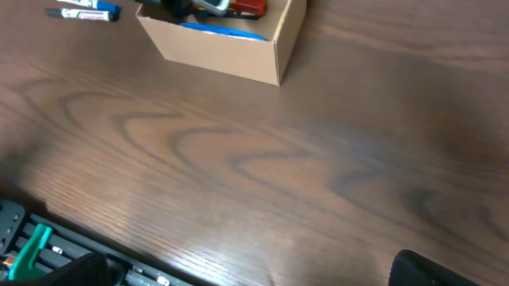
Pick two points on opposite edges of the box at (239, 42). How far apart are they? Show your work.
Actual size ≈ 19.7 cm
Edge pixels: (155, 42), (294, 42)
Size in the image = 294 − 155 = 139 px
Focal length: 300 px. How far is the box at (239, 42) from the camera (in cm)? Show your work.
Distance = focal length × actual size / size in the image = 300 × 19.7 / 139 = 42.5 cm
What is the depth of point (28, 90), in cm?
49.9
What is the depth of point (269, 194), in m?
0.393
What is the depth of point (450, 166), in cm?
36.9
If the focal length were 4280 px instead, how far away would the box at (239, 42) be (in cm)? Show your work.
Distance = focal length × actual size / size in the image = 4280 × 19.7 / 139 = 606.6 cm
